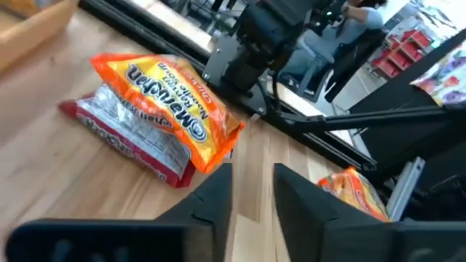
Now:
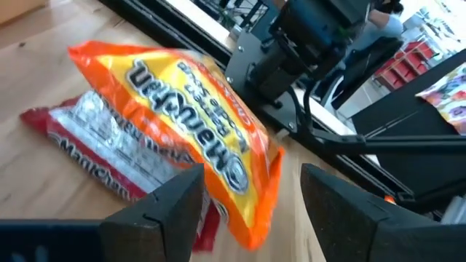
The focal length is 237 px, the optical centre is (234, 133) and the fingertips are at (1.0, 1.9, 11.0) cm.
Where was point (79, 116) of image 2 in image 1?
[96, 103]
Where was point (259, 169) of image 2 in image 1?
[217, 129]
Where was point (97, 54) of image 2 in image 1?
[107, 61]
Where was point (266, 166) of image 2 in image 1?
[224, 129]
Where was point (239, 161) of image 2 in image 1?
[199, 122]
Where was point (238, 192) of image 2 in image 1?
[198, 140]
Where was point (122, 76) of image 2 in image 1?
[123, 74]
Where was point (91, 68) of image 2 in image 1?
[104, 70]
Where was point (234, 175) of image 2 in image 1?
[195, 130]
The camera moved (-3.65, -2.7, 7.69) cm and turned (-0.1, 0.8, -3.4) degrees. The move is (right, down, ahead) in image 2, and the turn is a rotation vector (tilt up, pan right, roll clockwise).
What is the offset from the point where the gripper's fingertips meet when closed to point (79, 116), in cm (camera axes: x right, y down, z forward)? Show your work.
In image 1: (96, 103)
Lens distortion: small
Without the rotation = (96, 103) rotated by (0.1, -0.8, 3.4) degrees = (94, 94)
Shift in y = 94 − 116 = -22 px
Pixels from centre = 94 − 133 = -39 px
Depth = (focal length × move down − pixels from centre × move ahead) ÷ shift = (237 × (-2.7) − (-39) × 7.69) ÷ (-22) = (-639.9 − (-299.91)) ÷ (-22) = -339.99 ÷ (-22) = 15.5 cm
Right of the camera ≈ -10.3 cm
Down from the camera ≈ -1.1 cm
Offset = (right, down, depth) − fingertips = (-10.3, -1.1, 15.5) − (1.0, 1.9, 11.0) = (-11.3, -3.0, 4.5) cm
Between the fingers? no
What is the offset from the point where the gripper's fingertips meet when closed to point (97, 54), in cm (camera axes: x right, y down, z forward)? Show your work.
In image 1: (107, 61)
Lens distortion: small, but there's too little parallax to triangulate reliably
Depth ≈ 12.4 cm
Right of the camera = (x − centre x) × depth ÷ focal length = (97 − 234) × 12.4 ÷ 237 = -7.2 cm
Down from the camera = (y − centre y) × depth ÷ focal length = (54 − 133) × 12.4 ÷ 237 = -4.1 cm
Offset = (right, down, depth) − fingertips = (-7.2, -4.1, 12.4) − (1.0, 1.9, 11.0) = (-8.2, -6.0, 1.4) cm
Between the fingers? no
